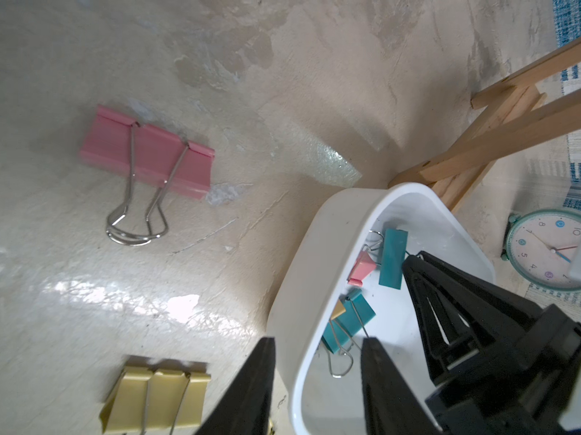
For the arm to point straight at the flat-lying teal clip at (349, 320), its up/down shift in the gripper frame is 86 mm down.
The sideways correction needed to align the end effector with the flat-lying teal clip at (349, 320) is 25 mm right.
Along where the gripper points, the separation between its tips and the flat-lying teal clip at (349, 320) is 86 mm.
